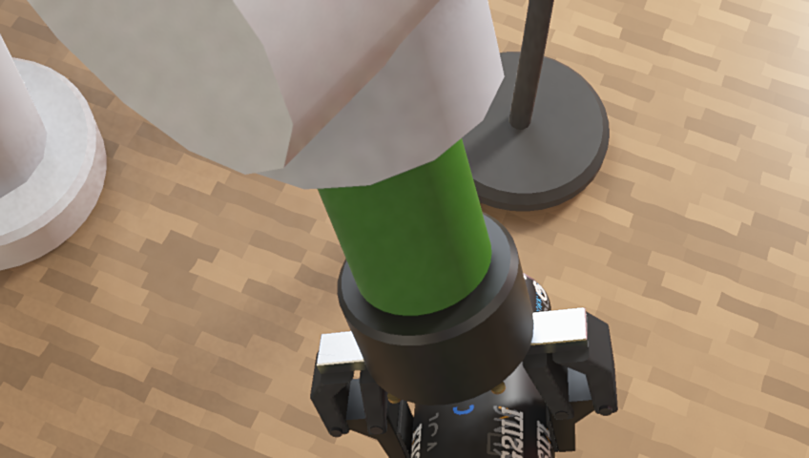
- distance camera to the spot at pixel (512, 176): 0.662m
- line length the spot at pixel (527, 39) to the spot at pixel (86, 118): 0.259m
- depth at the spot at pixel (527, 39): 0.613m
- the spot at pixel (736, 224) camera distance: 0.670m
